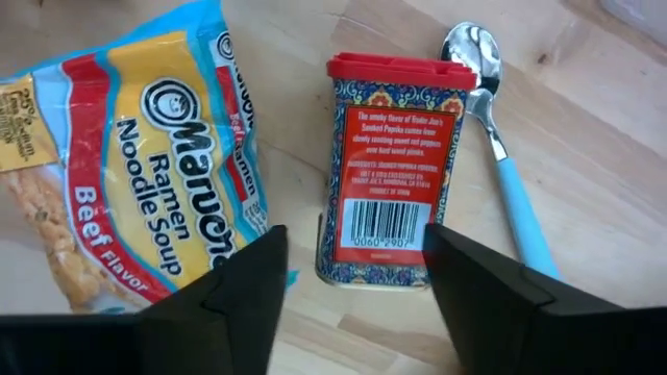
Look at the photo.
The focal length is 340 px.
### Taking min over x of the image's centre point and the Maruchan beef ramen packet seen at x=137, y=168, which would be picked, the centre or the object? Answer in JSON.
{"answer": "the object"}

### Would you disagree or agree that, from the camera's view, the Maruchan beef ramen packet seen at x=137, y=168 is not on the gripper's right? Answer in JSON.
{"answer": "agree"}

